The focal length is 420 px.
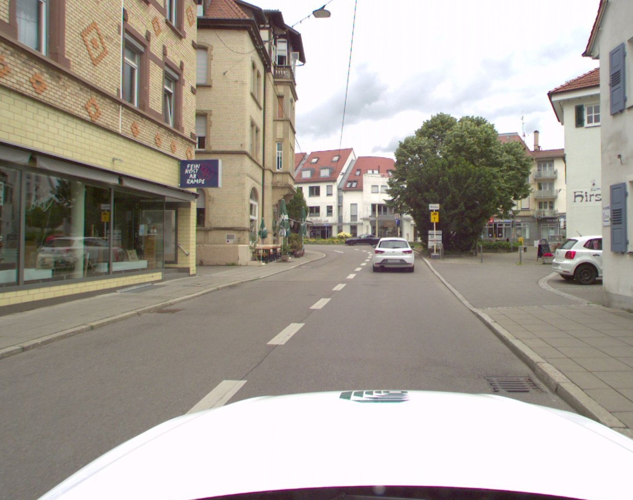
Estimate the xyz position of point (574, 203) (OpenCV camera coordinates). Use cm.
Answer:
(1209, -214, 1806)

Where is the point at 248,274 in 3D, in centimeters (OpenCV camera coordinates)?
(-253, 92, 1684)

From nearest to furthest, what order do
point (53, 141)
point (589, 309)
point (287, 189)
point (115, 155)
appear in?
point (589, 309) < point (53, 141) < point (115, 155) < point (287, 189)

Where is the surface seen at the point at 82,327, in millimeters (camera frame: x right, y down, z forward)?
(-3666, 1214, 7265)

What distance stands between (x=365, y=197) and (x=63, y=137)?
185 ft

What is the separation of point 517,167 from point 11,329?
41461 mm

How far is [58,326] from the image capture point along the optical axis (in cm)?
723

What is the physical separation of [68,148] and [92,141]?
786 mm

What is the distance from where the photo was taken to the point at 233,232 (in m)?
21.4

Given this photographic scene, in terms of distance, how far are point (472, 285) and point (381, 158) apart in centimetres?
6029

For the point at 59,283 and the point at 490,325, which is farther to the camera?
the point at 59,283

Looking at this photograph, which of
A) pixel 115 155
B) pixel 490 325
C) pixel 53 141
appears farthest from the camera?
pixel 115 155

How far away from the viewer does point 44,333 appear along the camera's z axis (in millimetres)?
6787

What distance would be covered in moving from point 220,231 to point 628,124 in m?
17.8

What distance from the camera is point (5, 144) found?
8.02 m

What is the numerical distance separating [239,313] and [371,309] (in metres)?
2.66

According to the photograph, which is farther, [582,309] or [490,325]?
[582,309]

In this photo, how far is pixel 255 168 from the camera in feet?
77.4

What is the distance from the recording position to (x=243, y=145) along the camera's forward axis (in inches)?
839

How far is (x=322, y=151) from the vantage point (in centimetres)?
7353

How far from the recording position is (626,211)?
23.8 ft

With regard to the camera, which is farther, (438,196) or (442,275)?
(438,196)

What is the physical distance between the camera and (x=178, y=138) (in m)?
14.3
